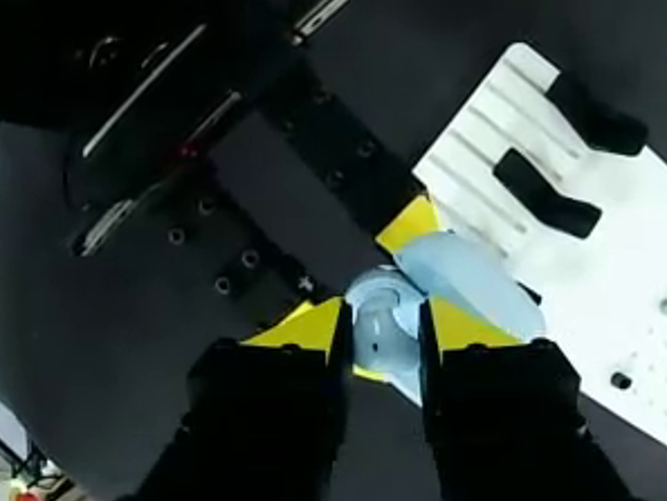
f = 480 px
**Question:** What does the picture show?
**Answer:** A black gripper with yellow pieces at its tips is closed around a light blue object over a dark surface, with another dark mechanical device at the upper left and a white panel at the right.

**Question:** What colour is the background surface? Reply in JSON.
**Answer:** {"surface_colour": "dark grey"}

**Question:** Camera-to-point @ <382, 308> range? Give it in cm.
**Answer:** roughly 12 cm

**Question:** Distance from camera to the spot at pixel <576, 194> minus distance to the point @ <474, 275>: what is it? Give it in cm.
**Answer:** roughly 16 cm

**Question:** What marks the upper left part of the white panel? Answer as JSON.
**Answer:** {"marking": "parallel diagonal lines"}

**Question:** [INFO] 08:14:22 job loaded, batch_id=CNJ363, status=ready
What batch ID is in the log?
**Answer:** CNJ363

